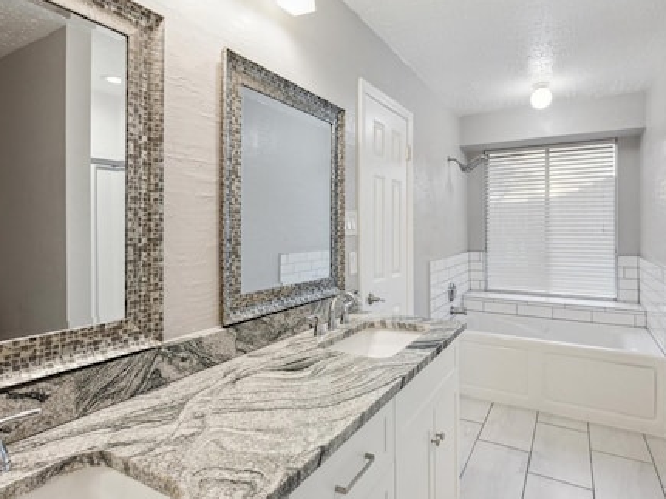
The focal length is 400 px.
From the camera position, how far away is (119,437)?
848 millimetres

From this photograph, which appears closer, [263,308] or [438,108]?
[263,308]

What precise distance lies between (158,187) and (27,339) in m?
0.45

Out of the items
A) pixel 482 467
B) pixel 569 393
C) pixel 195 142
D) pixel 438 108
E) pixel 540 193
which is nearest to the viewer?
pixel 195 142

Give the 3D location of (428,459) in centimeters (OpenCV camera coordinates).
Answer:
(35, 75, 148)

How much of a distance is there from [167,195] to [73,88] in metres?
0.33

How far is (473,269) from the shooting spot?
167 inches

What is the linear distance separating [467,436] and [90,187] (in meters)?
2.55

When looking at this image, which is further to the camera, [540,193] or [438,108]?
[540,193]

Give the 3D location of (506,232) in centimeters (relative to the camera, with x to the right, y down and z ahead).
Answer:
(182, -19, 412)

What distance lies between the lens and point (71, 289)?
96 cm

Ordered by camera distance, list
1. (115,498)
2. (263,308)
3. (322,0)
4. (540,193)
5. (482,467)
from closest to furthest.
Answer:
1. (115,498)
2. (263,308)
3. (322,0)
4. (482,467)
5. (540,193)

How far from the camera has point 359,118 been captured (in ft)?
6.82

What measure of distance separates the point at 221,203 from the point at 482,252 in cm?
351

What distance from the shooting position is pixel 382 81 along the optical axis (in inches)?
92.1

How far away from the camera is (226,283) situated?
132 centimetres

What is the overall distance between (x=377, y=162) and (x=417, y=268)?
94cm

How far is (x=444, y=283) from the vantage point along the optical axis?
135 inches

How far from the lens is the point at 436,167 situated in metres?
3.32

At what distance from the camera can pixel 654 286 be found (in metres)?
2.88

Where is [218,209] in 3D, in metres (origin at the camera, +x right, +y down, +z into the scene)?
(-0.36, -0.13, 1.31)

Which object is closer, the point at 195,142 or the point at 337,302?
the point at 195,142

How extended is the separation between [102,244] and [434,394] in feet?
3.91
